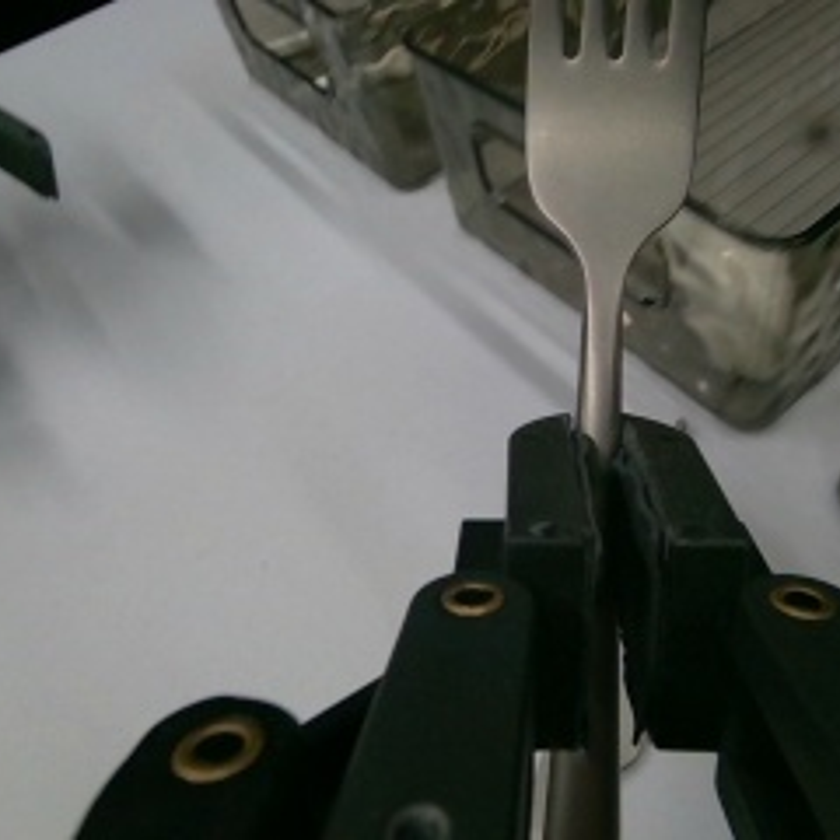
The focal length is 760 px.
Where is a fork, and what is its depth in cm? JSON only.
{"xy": [614, 103], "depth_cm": 9.2}
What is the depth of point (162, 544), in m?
0.239
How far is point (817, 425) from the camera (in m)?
0.224
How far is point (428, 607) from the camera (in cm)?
6.6
